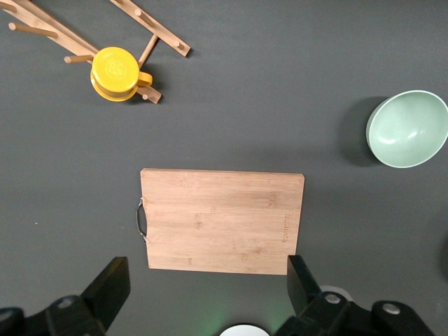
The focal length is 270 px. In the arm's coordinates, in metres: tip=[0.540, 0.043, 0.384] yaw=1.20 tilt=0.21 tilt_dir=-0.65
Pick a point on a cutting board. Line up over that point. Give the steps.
Cutting board: pixel (223, 220)
Where the gripper would land: (232, 146)
Error right in the image ≈ -0.021 m
Error up in the image ≈ -0.155 m
Image right, in the arm's axes = (cos(yaw), sin(yaw)) = (cos(1.20), sin(1.20)) = (0.362, 0.932)
Image up, in the arm's axes = (-sin(yaw), cos(yaw)) = (-0.932, 0.362)
Move = error right × image right + error up × image up = -0.021 × (0.362, 0.932) + (-0.155) × (-0.932, 0.362) = (0.137, -0.076) m
New position = tip + move = (0.540, 0.043) + (0.137, -0.076) = (0.677, -0.033) m
Distance to move = √(0.137² + (-0.076)²) = 0.157 m
Lined up to begin with (within 0.02 m)? 0.157 ≥ 0.02, so no
